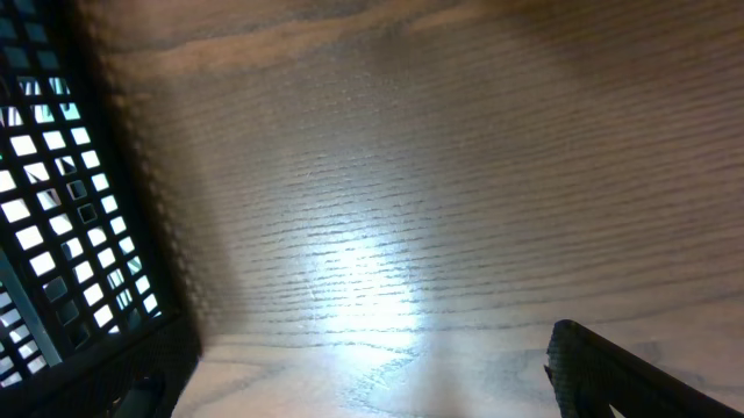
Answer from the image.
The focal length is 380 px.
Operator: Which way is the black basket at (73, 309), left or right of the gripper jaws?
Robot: My answer: left.
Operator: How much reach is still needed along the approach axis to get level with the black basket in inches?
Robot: About 2.4 inches.
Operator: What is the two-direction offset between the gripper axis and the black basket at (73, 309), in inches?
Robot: Move 5.2 inches to the left and 1.6 inches down.
